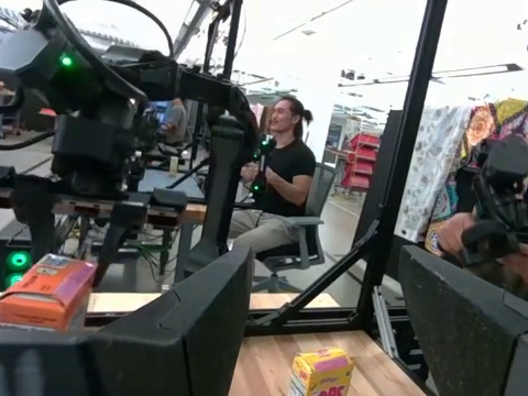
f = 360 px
Which way should the camera pan to bring the orange box seen at (43, 304) to the centre of the view, left or right? -> Left.
To group a napkin with the orange box seen at (43, 304), which side of the photo, left or right, should it be placed on? -> Left.
